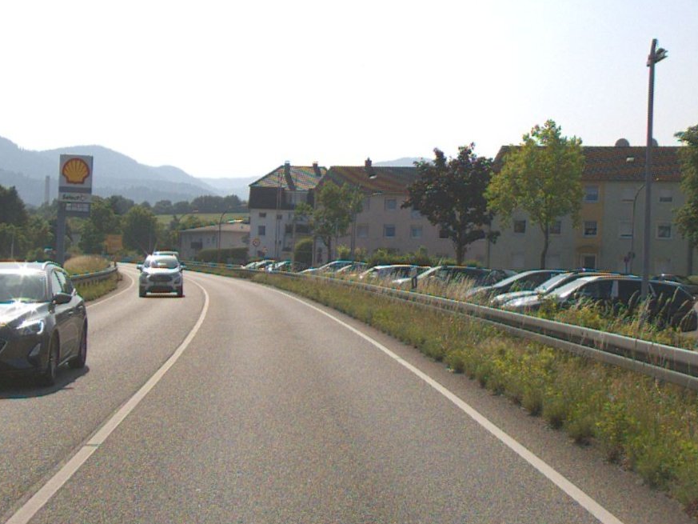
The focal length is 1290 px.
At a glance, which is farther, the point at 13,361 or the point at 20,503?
the point at 13,361

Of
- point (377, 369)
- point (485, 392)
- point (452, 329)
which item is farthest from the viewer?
point (452, 329)

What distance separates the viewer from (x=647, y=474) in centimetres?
915

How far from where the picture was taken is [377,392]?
15.7 metres

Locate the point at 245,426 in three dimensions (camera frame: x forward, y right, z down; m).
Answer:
(12.23, -0.98, 1.49)

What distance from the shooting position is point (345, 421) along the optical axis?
41.8 feet

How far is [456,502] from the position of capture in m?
8.49

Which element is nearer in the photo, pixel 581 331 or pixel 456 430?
pixel 456 430

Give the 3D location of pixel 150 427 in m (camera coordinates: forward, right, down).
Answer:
(12.11, -1.86, 1.48)

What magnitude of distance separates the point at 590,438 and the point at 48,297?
966 cm

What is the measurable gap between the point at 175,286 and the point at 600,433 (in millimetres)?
43201

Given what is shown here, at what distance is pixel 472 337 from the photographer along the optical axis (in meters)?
19.2

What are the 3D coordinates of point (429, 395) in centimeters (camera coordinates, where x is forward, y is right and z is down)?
(1522, 95, 150)

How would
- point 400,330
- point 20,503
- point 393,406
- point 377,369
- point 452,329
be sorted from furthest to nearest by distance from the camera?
1. point 400,330
2. point 452,329
3. point 377,369
4. point 393,406
5. point 20,503

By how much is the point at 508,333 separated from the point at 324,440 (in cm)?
832

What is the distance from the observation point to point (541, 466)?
9.99m

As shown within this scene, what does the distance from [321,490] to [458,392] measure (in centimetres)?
698

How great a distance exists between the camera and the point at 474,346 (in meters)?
18.9

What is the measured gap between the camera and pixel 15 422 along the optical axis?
12594mm

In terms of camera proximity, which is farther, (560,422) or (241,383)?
(241,383)

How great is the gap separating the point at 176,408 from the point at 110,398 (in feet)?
4.36

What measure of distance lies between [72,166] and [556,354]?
63.8 metres

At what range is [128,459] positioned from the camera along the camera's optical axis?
10206mm
